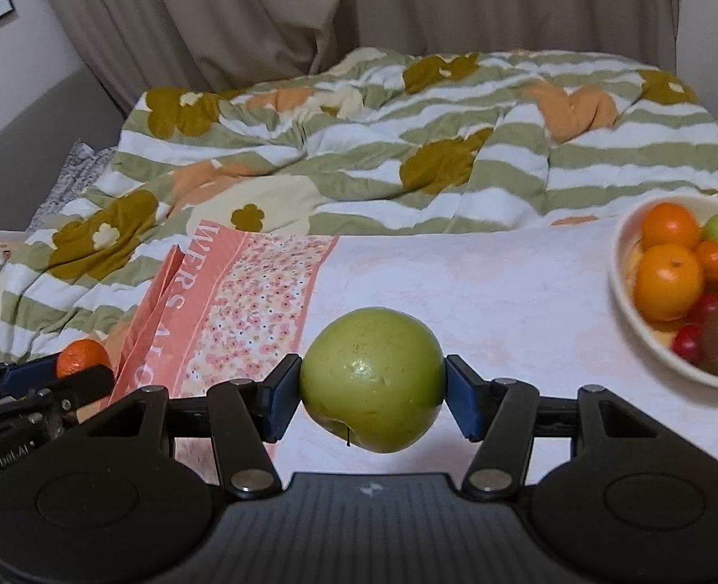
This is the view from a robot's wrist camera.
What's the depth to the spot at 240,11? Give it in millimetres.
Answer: 1037 millimetres
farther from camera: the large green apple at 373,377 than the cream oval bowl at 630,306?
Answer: no
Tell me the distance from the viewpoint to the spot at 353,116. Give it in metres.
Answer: 0.960 metres
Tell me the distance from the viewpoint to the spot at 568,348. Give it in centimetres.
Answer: 27.1 centimetres
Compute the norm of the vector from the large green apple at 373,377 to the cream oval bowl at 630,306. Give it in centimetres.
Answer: 22.2 centimetres
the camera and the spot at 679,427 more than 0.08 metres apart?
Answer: yes
